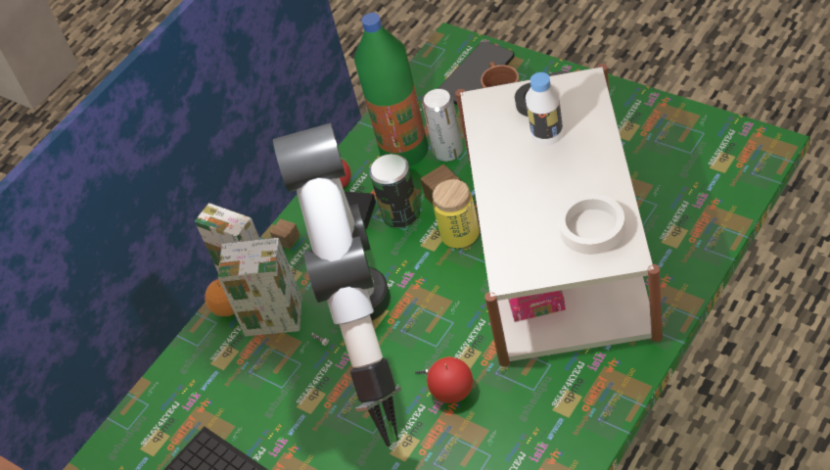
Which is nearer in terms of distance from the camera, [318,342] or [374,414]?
[374,414]

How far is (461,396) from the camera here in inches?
77.82

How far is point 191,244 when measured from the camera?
2644 millimetres

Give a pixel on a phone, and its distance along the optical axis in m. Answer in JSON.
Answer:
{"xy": [476, 68], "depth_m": 2.458}

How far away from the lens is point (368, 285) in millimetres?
1813

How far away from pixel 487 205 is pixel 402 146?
32.4cm

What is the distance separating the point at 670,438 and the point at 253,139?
1.079 meters

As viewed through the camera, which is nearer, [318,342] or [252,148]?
[318,342]

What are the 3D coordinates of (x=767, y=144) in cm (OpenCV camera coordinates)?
(59.7, -15.3, 223.1)

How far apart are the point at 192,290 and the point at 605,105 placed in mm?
1012

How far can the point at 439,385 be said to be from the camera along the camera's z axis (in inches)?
77.48

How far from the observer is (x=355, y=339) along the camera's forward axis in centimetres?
181.6

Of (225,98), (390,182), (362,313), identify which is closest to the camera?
(362,313)

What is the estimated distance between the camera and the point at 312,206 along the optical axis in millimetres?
1773

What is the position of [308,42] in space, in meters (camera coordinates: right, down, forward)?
(-0.221, -0.401, 2.746)

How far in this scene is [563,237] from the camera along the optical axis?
1942 mm

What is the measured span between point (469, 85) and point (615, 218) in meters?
0.567

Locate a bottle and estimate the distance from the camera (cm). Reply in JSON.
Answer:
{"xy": [544, 111], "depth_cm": 202.2}

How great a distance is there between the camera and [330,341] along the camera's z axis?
2.123 m
